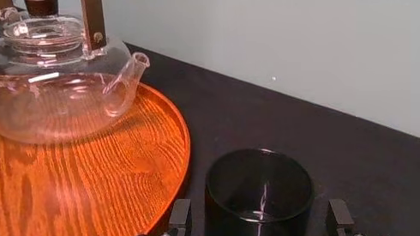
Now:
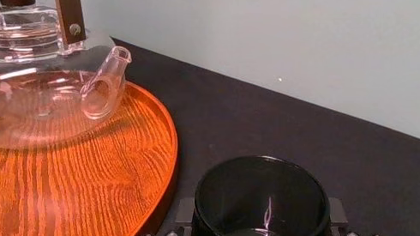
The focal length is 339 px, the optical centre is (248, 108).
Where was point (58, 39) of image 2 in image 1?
[83, 46]
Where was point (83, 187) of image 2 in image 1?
[110, 176]
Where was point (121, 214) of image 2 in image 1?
[146, 197]
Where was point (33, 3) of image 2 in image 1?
[56, 12]
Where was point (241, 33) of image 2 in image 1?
[238, 35]
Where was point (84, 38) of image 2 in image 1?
[104, 44]
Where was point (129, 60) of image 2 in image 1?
[147, 64]
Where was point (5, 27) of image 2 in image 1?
[33, 35]
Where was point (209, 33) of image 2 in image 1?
[208, 35]
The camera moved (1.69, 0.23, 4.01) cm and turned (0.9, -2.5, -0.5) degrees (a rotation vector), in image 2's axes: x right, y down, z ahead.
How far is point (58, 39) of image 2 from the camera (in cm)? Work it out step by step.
Same point in image 1: (83, 46)
Lens distortion: small
With the camera's turn undone = (83, 46) rotated by (-0.9, 2.5, 0.5) degrees = (102, 51)
Shift in x = 102 - 58 = 44 px
Pixels from centre = 102 - 248 = -146 px
Depth = (focal length * move right - pixels from centre * move ahead) / shift = (339 * 1.69 - (-146) * 4.01) / 44 = (572.91 - (-585.46)) / 44 = 1158.37 / 44 = 26.3 cm
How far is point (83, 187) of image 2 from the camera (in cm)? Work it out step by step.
Same point in image 1: (110, 176)
Lens distortion: small
With the camera's turn undone = (110, 176) rotated by (-0.9, 2.5, 0.5) degrees = (126, 179)
Shift in x = 126 - 83 = 43 px
Pixels from centre = 126 - 248 = -122 px
Depth = (focal length * move right - pixels from centre * move ahead) / shift = (339 * 1.69 - (-122) * 4.01) / 43 = (572.91 - (-489.22)) / 43 = 1062.13 / 43 = 24.7 cm
